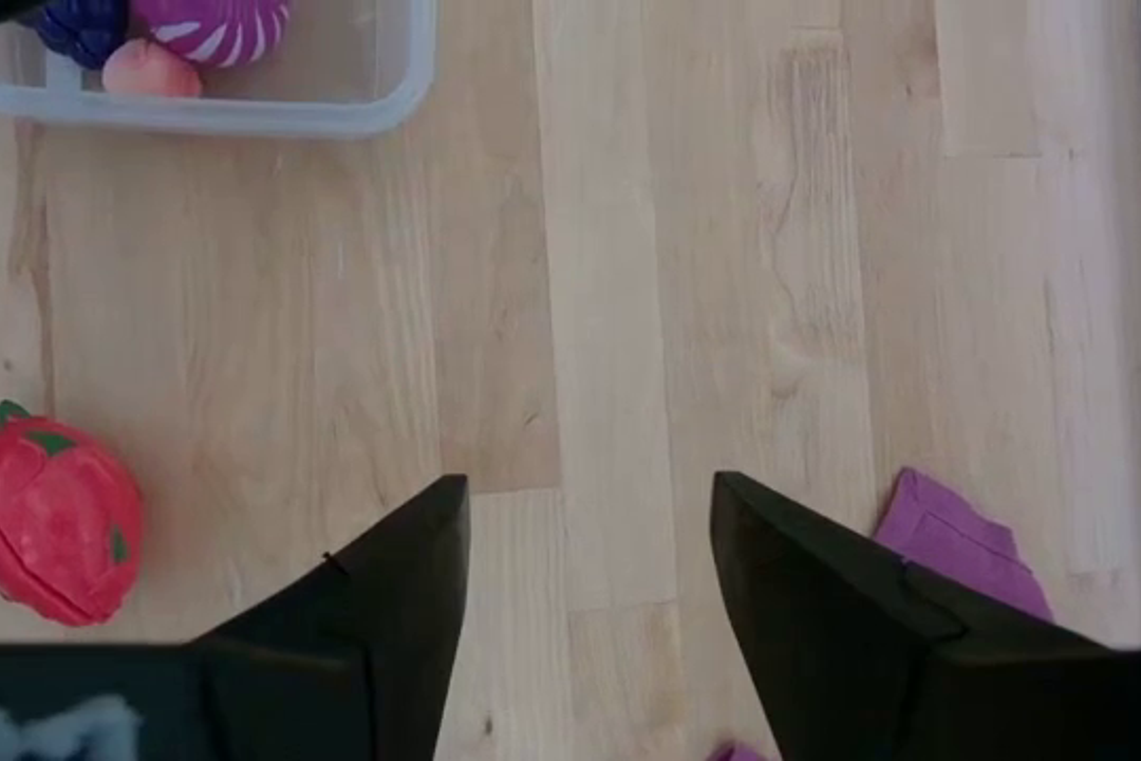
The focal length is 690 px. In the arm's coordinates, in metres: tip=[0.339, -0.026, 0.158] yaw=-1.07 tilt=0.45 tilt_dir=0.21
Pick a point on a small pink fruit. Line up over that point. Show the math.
Small pink fruit: pixel (146, 70)
Where the gripper would land: (492, 458)
Error right in the image ≈ -0.119 m
Error up in the image ≈ 0.128 m
Image right, in the arm's axes = (cos(yaw), sin(yaw)) = (cos(-1.07), sin(-1.07)) = (0.480, -0.877)
Image up, in the arm's axes = (-sin(yaw), cos(yaw)) = (0.877, 0.480)
Move = error right × image right + error up × image up = -0.119 × (0.480, -0.877) + 0.128 × (0.877, 0.480) = (0.055, 0.166) m
Goal = tip + move = (0.339, -0.026) + (0.055, 0.166) = (0.394, 0.140) m
Distance to move = √(0.055² + 0.166²) = 0.175 m
Lined up to begin with (within 0.02 m)? 0.175 ≥ 0.02, so no
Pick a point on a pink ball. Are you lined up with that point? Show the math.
Pink ball: pixel (220, 32)
Where the gripper would land: (492, 458)
Error right in the image ≈ -0.095 m
Error up in the image ≈ 0.142 m
Image right, in the arm's axes = (cos(yaw), sin(yaw)) = (cos(-1.07), sin(-1.07)) = (0.480, -0.877)
Image up, in the arm's axes = (-sin(yaw), cos(yaw)) = (0.877, 0.480)
Move = error right × image right + error up × image up = -0.095 × (0.480, -0.877) + 0.142 × (0.877, 0.480) = (0.079, 0.151) m
Goal = tip + move = (0.339, -0.026) + (0.079, 0.151) = (0.418, 0.125) m
Distance to move = √(0.079² + 0.151²) = 0.170 m
Lined up (within 0.02 m)? 0.170 ≥ 0.02, so no
